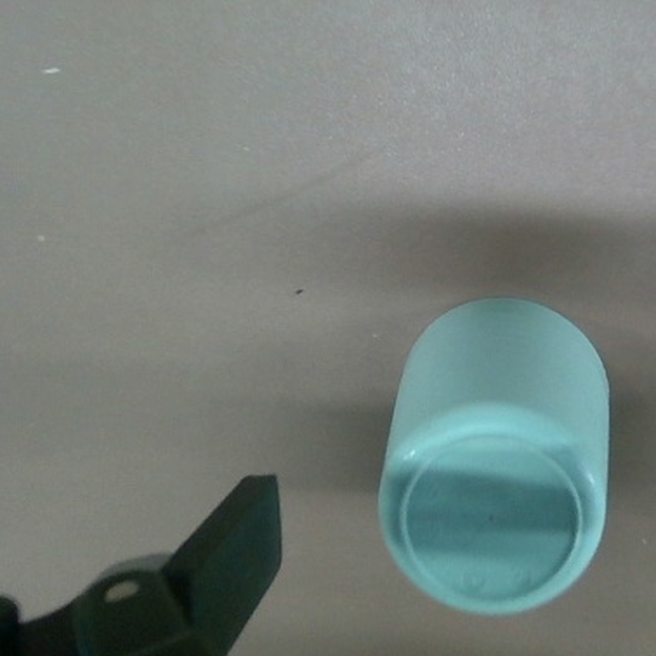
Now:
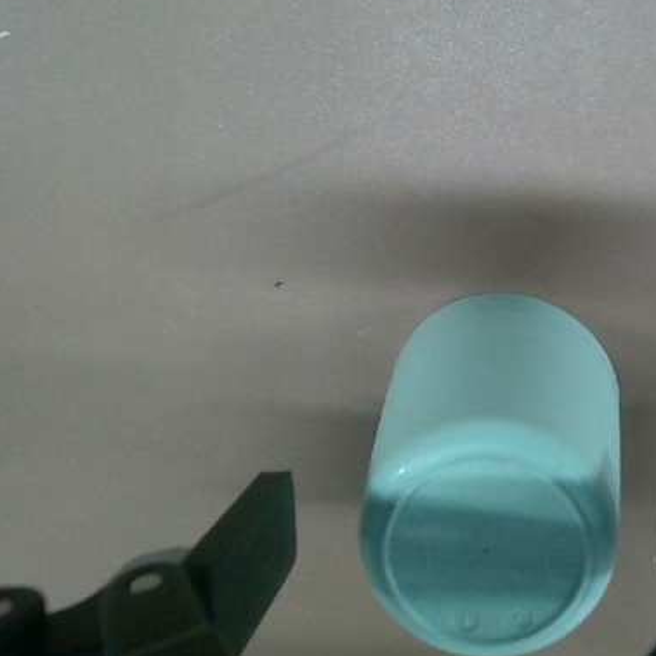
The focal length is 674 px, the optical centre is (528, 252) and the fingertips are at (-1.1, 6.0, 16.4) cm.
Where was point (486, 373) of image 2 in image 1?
[489, 366]
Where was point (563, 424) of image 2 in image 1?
[557, 408]
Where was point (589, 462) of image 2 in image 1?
[580, 441]
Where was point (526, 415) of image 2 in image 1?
[524, 401]
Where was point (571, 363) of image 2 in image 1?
[565, 357]
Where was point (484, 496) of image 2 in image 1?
[489, 470]
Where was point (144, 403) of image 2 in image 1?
[174, 401]
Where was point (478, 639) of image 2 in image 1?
[484, 596]
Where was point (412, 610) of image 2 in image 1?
[426, 571]
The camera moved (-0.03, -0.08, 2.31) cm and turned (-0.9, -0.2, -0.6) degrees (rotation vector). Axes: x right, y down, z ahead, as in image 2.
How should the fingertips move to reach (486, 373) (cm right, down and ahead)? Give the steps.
In image 1: (489, 366)
Lens distortion: small
Corrected for the turn = (489, 366) rotated by (0.9, 0.2, 0.6) degrees = (490, 355)
Shift in y = 355 - 373 = -18 px
Pixels from centre = 355 - 252 = 103 px
Depth = (focal length * move down - pixels from centre * move ahead) / shift = (674 * (-0.08) - 103 * 2.31) / (-18) = (-53.92 - 237.93) / (-18) = -291.85 / (-18) = 16.2 cm
Right of the camera = (x - centre x) * depth / focal length = (486 - 528) * 16.2 / 674 = -1.0 cm
Down from the camera = (y - centre y) * depth / focal length = (373 - 252) * 16.2 / 674 = 2.9 cm
From the fingertips = (right, down, depth) - fingertips = (-1.0, 2.9, 16.2) - (-1.1, 6.0, 16.4) = (0.1, -3.1, -0.2) cm
If I closed now, would that point be between the fingertips? no
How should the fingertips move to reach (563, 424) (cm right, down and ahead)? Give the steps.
In image 1: (557, 408)
Lens distortion: small
Corrected for the turn = (557, 408) rotated by (0.9, 0.2, 0.6) degrees = (558, 397)
Shift in y = 397 - 424 = -27 px
Pixels from centre = 397 - 252 = 145 px
Depth = (focal length * move down - pixels from centre * move ahead) / shift = (674 * (-0.08) - 145 * 2.31) / (-27) = (-53.92 - 334.95) / (-27) = -388.87 / (-27) = 14.4 cm
Right of the camera = (x - centre x) * depth / focal length = (563 - 528) * 14.4 / 674 = 0.7 cm
Down from the camera = (y - centre y) * depth / focal length = (424 - 252) * 14.4 / 674 = 3.7 cm
From the fingertips = (right, down, depth) - fingertips = (0.7, 3.7, 14.4) - (-1.1, 6.0, 16.4) = (1.8, -2.3, -2.0) cm
If I closed now, would that point be between the fingertips? no
